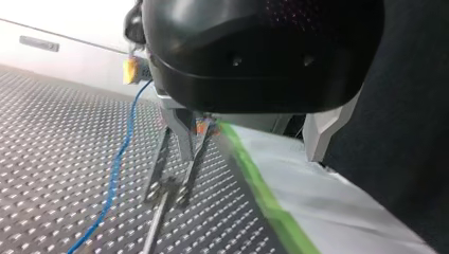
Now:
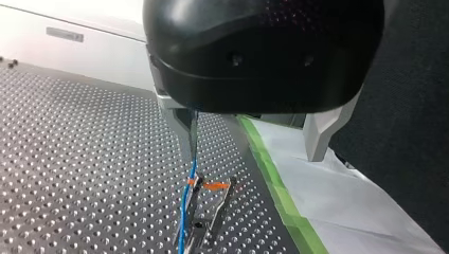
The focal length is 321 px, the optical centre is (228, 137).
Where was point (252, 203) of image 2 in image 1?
[232, 196]
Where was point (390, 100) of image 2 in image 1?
[367, 102]
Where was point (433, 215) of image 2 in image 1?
[416, 212]
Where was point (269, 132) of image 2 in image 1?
[250, 137]
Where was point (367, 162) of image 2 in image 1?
[348, 165]
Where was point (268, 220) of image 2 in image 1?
[249, 212]
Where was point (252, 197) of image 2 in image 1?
[232, 191]
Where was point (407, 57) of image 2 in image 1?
[381, 60]
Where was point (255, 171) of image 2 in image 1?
[235, 169]
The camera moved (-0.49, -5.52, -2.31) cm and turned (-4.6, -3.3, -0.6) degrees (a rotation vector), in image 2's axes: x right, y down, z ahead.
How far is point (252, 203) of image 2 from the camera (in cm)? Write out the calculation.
Same point in image 1: (232, 196)
Lens distortion: small
With the camera's turn undone = (232, 196) rotated by (4.6, 3.3, 0.6) degrees = (250, 170)
Disparity in y = 170 − 203 = -33 px
Pixels from centre = 170 − 137 = 33 px
Depth = (focal length × move down − pixels from centre × move ahead) / disparity = (321 × (-5.52) − 33 × (-2.31)) / (-33) = (-1771.92 − (-76.23)) / (-33) = -1695.69 / (-33) = 51.4 cm
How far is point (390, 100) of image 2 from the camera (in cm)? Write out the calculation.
Same point in image 1: (367, 102)
Lens distortion: small
With the camera's turn undone = (367, 102) rotated by (4.6, 3.3, 0.6) degrees = (392, 76)
Disparity in y = 76 − 100 = -24 px
Pixels from centre = 76 − 137 = -61 px
Depth = (focal length × move down − pixels from centre × move ahead) / disparity = (321 × (-5.52) − (-61) × (-2.31)) / (-24) = (-1771.92 − 140.91) / (-24) = -1912.83 / (-24) = 79.7 cm
